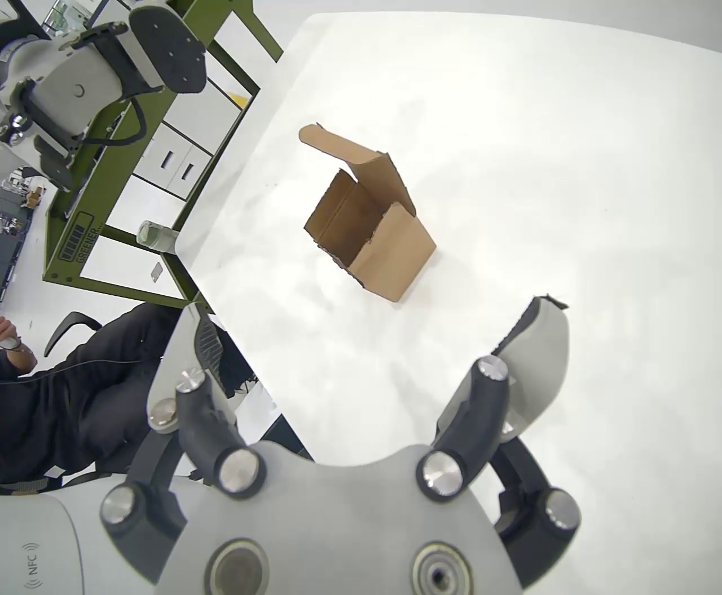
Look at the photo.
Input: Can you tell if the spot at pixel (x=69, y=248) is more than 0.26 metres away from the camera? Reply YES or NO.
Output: YES
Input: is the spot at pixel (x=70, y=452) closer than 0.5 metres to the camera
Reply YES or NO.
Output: NO
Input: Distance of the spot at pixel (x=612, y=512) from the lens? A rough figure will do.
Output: 0.19 metres
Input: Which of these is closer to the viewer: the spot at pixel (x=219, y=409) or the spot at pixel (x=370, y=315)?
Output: the spot at pixel (x=219, y=409)
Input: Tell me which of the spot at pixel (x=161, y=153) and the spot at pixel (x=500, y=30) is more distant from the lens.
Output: the spot at pixel (x=161, y=153)
